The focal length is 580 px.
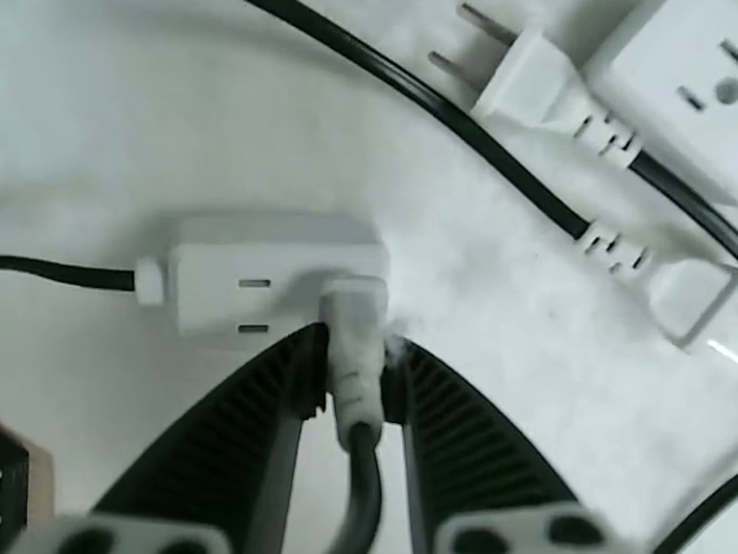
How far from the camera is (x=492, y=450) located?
96mm

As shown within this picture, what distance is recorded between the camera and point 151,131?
14.8cm

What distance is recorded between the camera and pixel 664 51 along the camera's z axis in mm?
116

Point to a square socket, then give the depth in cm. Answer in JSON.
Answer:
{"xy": [689, 73], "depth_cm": 11.7}

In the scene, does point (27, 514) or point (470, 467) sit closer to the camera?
point (470, 467)

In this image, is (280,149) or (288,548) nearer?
(280,149)

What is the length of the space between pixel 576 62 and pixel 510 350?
0.072 m

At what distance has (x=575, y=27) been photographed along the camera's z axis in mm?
136

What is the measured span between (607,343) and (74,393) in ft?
0.472

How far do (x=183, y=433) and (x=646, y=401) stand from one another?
4.62 inches

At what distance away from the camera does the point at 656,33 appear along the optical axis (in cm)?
11.6

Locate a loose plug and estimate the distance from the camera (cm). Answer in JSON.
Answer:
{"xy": [702, 304], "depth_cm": 13.4}

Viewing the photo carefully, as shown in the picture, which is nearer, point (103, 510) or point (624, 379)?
point (103, 510)

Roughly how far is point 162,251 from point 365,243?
5.4cm

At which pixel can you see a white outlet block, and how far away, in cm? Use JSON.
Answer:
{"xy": [261, 289], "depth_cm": 14.3}

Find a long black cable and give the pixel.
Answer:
(384, 73)

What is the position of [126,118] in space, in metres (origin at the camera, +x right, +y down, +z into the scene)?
(-0.060, -0.039, 0.147)

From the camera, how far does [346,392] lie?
0.385 ft

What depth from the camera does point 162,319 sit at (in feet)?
0.517

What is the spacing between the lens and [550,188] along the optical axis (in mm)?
143

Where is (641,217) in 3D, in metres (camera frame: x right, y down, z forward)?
(0.067, -0.015, 0.143)
